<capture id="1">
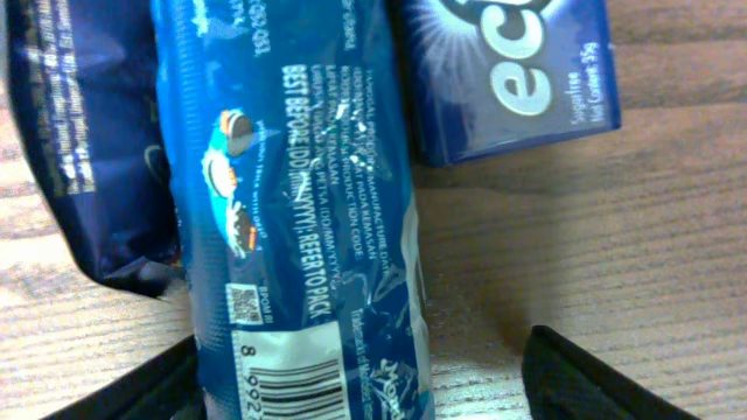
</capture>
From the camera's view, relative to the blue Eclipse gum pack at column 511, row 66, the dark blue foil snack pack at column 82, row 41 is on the left.
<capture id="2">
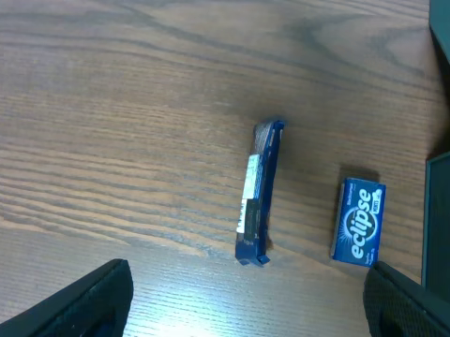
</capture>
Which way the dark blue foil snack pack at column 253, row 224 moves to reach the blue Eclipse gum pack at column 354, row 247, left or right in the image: right.
